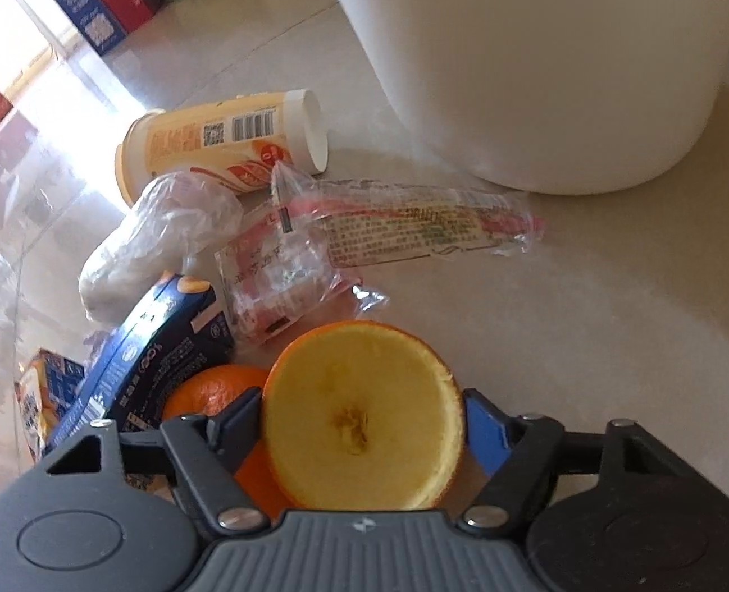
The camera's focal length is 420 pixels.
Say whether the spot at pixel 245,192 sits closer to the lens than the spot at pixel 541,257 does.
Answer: no
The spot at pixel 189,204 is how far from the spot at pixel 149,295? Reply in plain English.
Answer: 5.3 cm or so.
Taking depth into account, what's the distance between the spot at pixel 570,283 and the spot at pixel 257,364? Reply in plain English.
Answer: It's about 15.6 cm.
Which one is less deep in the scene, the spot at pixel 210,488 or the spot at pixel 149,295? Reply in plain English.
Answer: The spot at pixel 210,488 is closer to the camera.
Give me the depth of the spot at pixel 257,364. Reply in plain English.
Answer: Roughly 20.5 cm.
